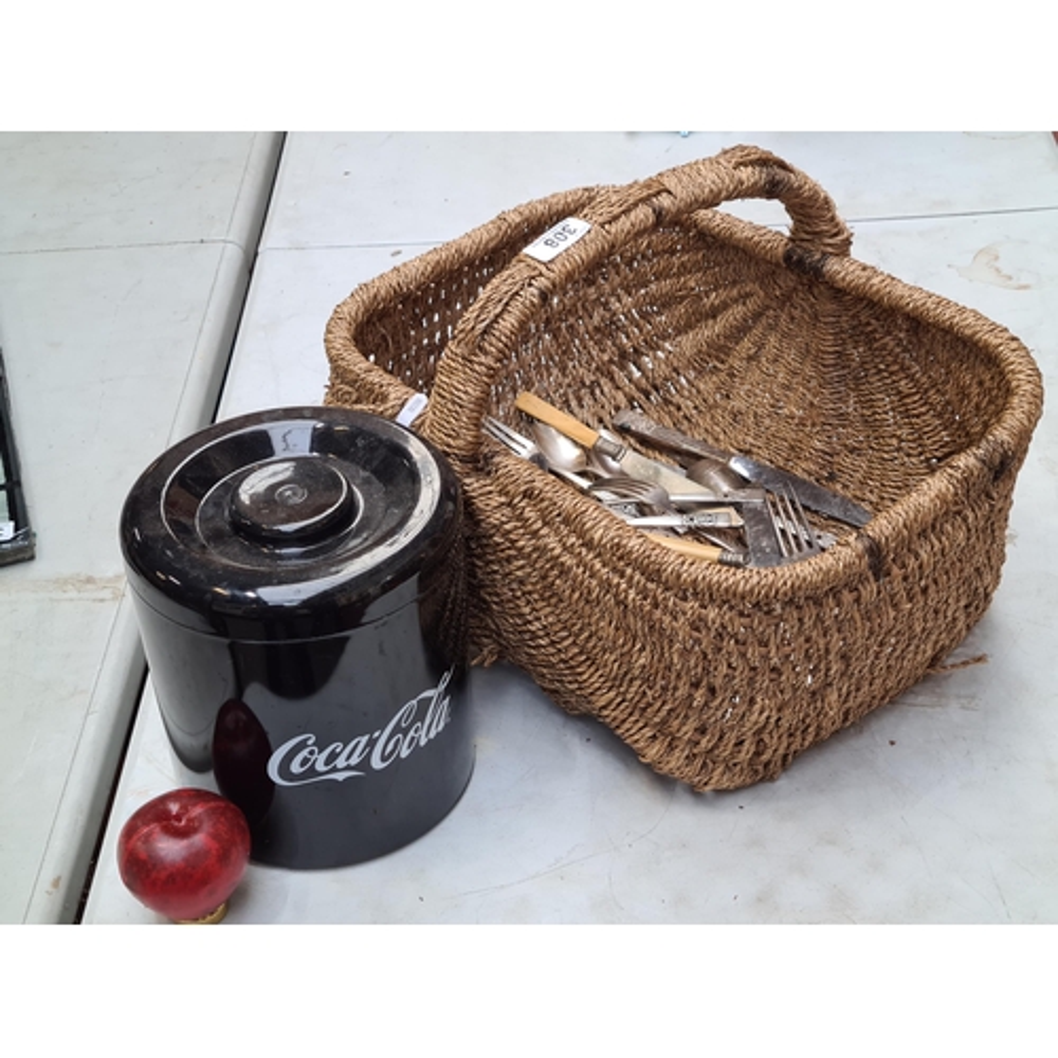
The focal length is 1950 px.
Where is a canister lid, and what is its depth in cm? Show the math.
Location: (290, 525)
Endpoints: (125, 551), (455, 496)
Size in pixels = √((455 - 125)² + (551 - 496)²) = 335 px
Real size ≈ 17.9 cm
Depth = focal length · real size / size in pixels = 1950 · 17.9 / 335 = 104.2 cm
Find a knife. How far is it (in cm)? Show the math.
Location: (748, 468)
Endpoints: (616, 415), (870, 517)
Size in pixels = √((870 - 616)² + (517 - 415)²) = 274 px
Real size ≈ 18.3 cm
Depth = focal length · real size / size in pixels = 1950 · 18.3 / 274 = 130.2 cm
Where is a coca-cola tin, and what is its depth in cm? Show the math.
Location: (307, 625)
Endpoints: (257, 413), (362, 858)
Size in pixels = √((362 - 257)² + (858 - 413)²) = 457 px
Real size ≈ 24.6 cm
Depth = focal length · real size / size in pixels = 1950 · 24.6 / 457 = 105.0 cm
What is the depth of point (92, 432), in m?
1.457
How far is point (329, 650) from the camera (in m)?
1.011
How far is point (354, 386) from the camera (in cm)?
118.2
